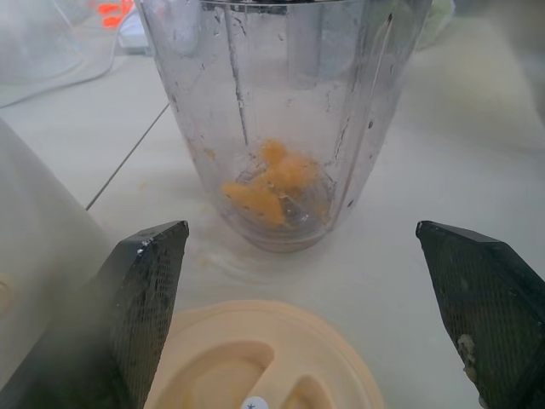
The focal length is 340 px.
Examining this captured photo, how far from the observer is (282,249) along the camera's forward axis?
21.3cm

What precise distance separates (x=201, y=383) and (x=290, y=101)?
0.13m

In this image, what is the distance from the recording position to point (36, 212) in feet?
0.47

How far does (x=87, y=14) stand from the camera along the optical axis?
20.63 inches

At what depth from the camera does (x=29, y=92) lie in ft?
1.23

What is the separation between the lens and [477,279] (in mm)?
72

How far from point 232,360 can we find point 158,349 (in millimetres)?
89

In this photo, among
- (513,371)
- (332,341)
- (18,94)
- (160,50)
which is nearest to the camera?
(513,371)

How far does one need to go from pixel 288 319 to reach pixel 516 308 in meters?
0.12

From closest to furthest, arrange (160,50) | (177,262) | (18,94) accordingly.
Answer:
(177,262), (160,50), (18,94)

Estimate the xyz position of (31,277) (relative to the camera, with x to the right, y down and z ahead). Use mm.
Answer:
(-97, 29, 136)

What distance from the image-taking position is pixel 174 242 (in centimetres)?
8.8

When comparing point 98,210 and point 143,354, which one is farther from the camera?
point 98,210

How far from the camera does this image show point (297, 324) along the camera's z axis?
168 mm

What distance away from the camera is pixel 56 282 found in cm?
14.9

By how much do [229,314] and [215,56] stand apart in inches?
4.80

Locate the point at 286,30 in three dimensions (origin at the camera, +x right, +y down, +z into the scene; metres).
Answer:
(0.005, -0.050, 0.096)

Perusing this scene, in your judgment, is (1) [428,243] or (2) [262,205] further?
(2) [262,205]

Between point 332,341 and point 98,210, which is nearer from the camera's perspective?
point 332,341

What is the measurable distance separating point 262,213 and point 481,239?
4.68 inches

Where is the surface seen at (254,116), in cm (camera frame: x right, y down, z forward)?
(-0.6, -3.3, 12.5)

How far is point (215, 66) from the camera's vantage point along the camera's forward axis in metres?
0.11

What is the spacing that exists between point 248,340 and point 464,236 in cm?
11.4
